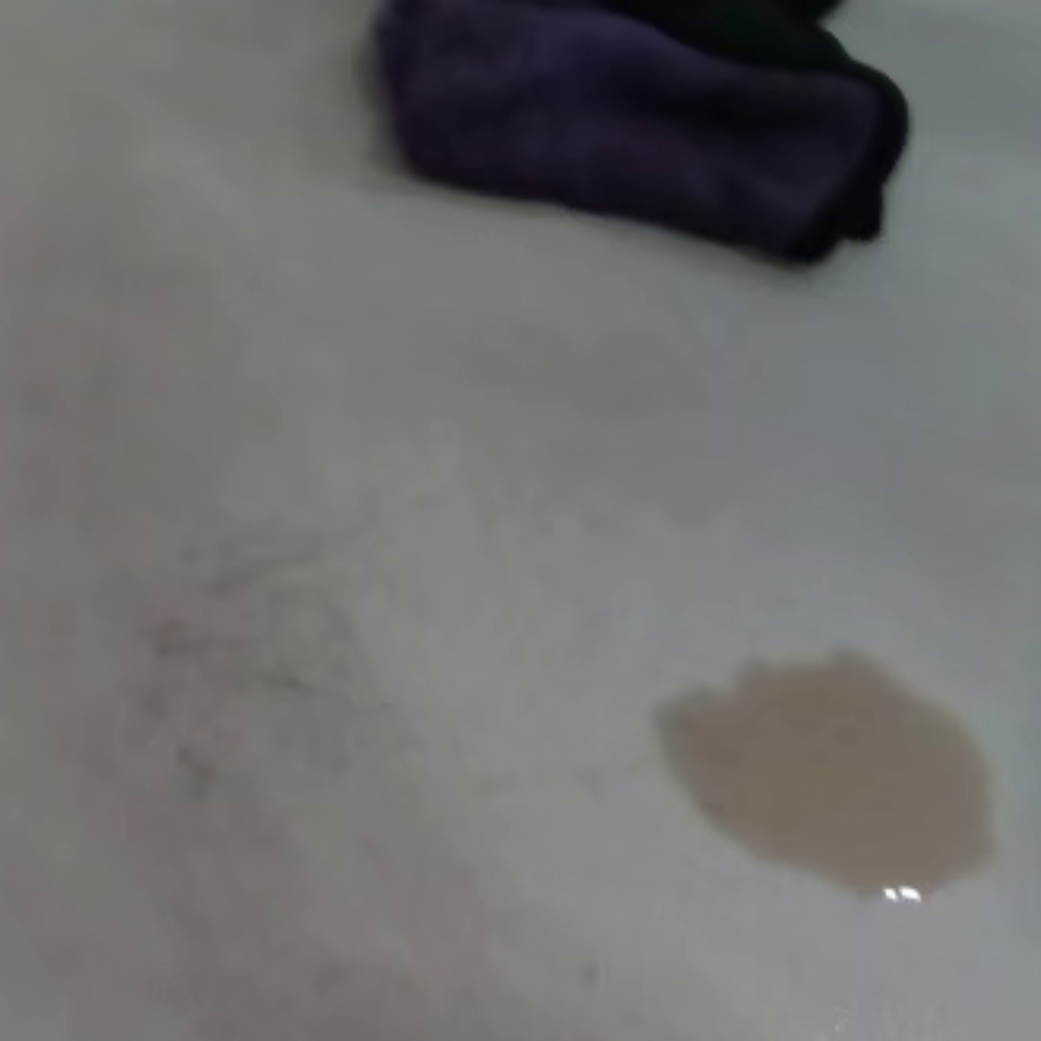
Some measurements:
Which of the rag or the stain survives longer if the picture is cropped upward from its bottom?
The rag
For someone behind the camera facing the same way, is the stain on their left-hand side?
No
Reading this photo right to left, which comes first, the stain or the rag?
The stain
